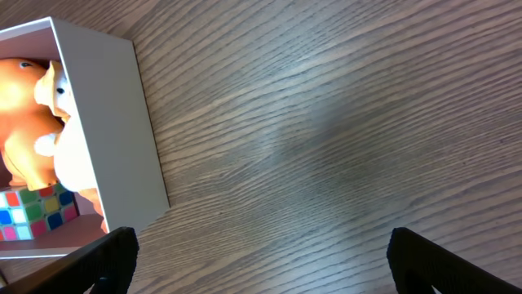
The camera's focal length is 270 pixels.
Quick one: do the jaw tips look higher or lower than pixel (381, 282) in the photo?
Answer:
higher
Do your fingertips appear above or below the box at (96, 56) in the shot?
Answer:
below
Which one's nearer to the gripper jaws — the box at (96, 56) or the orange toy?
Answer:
the box
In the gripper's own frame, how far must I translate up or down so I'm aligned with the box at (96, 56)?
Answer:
up by 4.7 cm
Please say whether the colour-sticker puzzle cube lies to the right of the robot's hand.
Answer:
no
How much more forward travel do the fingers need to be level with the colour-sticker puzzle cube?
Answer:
15.6 cm
